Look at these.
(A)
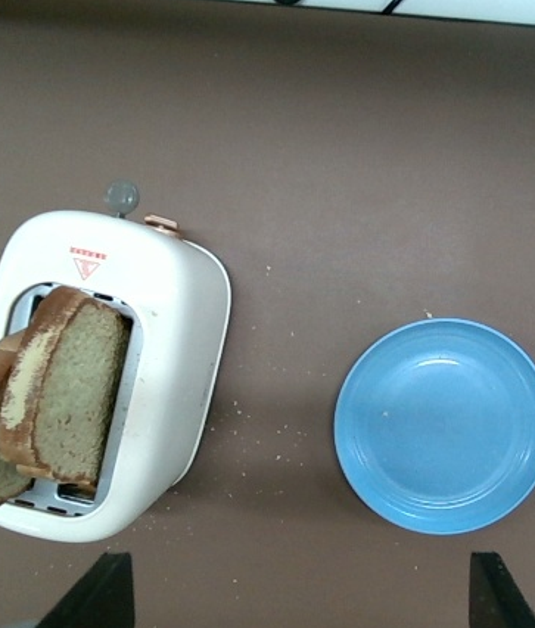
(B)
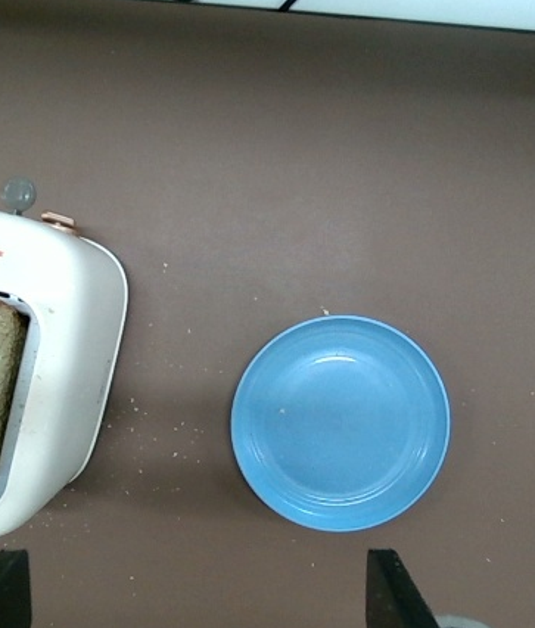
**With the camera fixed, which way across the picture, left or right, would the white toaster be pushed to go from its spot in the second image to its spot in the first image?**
Right

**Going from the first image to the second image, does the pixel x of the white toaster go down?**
Yes

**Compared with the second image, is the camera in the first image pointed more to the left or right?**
Left

